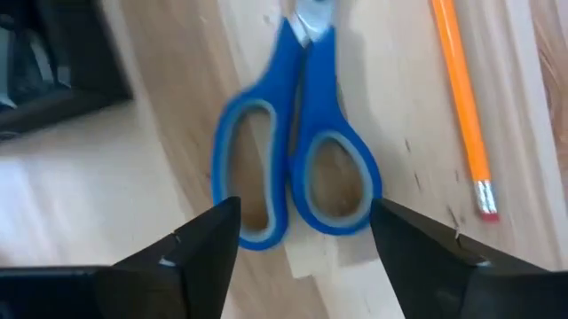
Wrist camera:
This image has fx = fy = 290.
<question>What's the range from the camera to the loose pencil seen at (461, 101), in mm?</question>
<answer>Maybe 125 millimeters.</answer>
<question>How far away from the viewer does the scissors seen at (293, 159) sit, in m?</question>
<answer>0.129 meters.</answer>
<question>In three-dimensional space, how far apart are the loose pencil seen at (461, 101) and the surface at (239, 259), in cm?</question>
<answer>Around 12.5 centimeters.</answer>
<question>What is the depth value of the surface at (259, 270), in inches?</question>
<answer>Roughly 5.5 inches from the viewpoint.</answer>
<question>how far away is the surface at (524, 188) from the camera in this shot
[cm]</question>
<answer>Roughly 13.2 centimeters.</answer>
